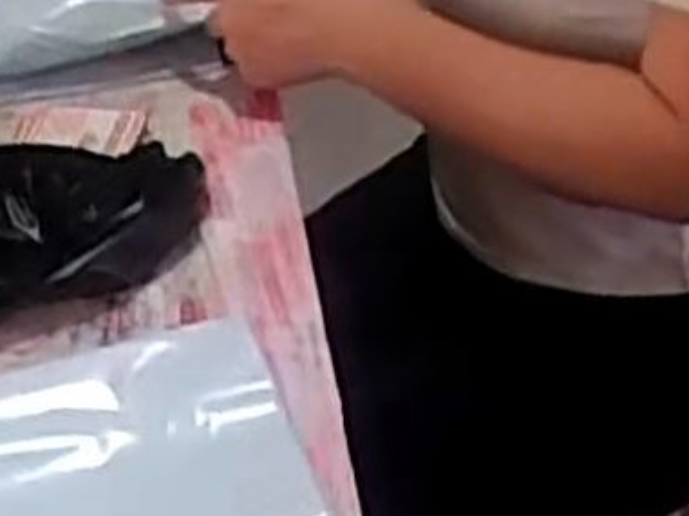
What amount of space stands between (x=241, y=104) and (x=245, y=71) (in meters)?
0.02

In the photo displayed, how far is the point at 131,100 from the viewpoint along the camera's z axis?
89.1 cm

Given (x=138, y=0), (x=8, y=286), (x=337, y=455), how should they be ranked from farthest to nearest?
(x=138, y=0) > (x=8, y=286) > (x=337, y=455)

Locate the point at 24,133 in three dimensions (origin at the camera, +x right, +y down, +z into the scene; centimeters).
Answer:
(-20.1, -7.9, 84.4)

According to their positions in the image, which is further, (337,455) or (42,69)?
(42,69)

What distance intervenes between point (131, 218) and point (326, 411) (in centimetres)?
16.8

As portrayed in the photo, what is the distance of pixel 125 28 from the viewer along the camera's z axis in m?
0.89

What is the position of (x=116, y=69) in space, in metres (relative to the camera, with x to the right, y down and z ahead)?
(-0.151, -0.124, 0.893)

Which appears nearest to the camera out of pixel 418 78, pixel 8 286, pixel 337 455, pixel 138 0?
pixel 337 455

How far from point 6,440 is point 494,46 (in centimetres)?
32.9

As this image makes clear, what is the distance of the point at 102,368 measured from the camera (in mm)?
633

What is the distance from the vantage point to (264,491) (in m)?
0.57

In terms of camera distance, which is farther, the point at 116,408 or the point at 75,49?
the point at 75,49

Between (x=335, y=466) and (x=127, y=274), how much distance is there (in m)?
0.18

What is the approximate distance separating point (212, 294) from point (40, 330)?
0.299ft

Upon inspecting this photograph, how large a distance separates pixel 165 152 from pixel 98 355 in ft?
0.64

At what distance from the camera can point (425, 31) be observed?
0.74m

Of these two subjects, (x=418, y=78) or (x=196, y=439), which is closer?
(x=196, y=439)

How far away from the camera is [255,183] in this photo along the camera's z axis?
78.3cm

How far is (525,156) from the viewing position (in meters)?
0.79

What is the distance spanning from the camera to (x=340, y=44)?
0.77 m

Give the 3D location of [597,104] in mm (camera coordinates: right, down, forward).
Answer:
(135, -82, 741)

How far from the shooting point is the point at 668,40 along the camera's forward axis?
2.366 feet
